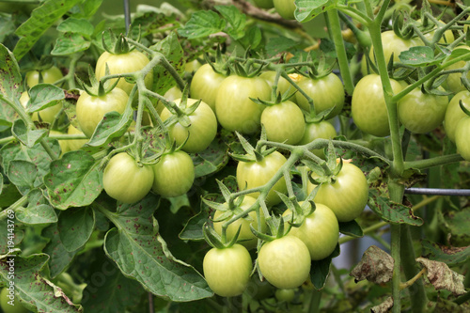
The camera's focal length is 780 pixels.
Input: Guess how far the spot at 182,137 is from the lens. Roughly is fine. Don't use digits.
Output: Fifty centimetres.
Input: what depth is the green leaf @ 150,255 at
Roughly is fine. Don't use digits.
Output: Fifty-two centimetres.
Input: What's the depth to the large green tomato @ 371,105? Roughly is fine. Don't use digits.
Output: Fifty-two centimetres.
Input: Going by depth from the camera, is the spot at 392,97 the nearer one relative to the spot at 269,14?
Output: Yes.
